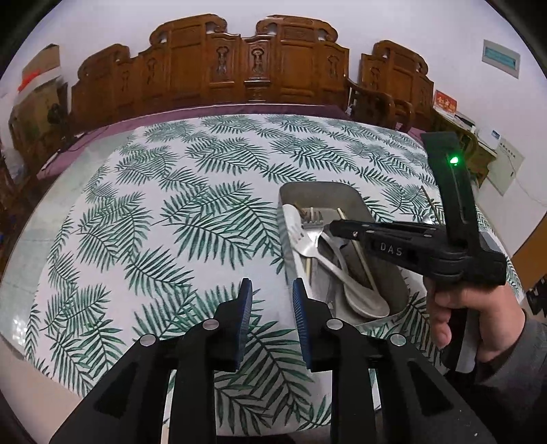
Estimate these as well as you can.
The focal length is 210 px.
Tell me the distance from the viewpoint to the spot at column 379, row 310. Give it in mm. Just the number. 207
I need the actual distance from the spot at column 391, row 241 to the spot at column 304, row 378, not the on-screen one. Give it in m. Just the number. 0.161
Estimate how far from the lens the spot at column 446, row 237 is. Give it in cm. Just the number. 11.9
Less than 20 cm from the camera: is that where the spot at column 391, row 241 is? Yes.
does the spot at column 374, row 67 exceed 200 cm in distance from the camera No.
